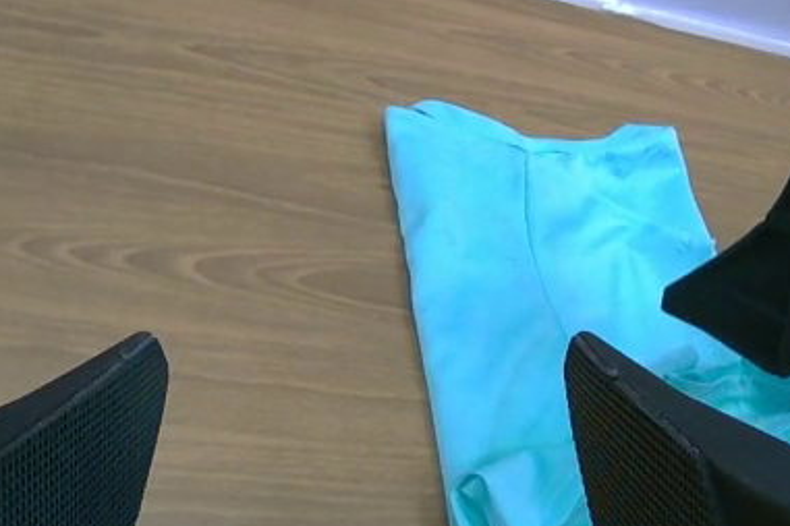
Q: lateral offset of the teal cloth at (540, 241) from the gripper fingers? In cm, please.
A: 9.5 cm right
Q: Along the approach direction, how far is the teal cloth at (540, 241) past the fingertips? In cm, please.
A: 24.1 cm
